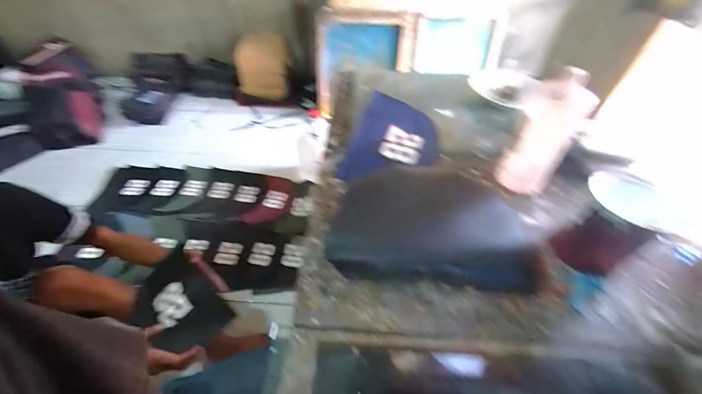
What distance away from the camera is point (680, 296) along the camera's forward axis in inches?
19.60

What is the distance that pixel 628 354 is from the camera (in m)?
0.426

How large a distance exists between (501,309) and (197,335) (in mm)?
675

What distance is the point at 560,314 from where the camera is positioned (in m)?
0.459

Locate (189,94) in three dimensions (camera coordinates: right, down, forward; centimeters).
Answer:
(-121.7, -76.9, 232.8)

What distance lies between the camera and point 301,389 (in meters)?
0.400

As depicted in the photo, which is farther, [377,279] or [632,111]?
[632,111]

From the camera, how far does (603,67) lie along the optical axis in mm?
800

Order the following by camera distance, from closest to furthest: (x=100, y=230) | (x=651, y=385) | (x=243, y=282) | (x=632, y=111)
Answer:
(x=651, y=385), (x=632, y=111), (x=100, y=230), (x=243, y=282)

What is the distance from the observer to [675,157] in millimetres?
799

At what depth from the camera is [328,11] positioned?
1.781 m

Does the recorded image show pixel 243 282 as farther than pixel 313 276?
Yes

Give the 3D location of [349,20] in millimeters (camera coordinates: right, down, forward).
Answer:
(-9, -967, 1691)

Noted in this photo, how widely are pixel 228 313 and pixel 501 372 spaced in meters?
0.620

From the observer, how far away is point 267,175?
5.304ft

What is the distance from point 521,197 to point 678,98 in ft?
1.681

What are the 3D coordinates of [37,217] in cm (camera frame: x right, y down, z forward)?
(-88.6, 5.7, 87.6)

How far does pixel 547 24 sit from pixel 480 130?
153.9 centimetres

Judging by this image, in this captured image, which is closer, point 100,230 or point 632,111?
point 632,111

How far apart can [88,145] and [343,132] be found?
6.772 feet

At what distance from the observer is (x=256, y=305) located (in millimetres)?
1135

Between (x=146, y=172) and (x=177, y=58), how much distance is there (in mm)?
1077

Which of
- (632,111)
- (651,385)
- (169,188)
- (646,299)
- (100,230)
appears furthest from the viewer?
(169,188)
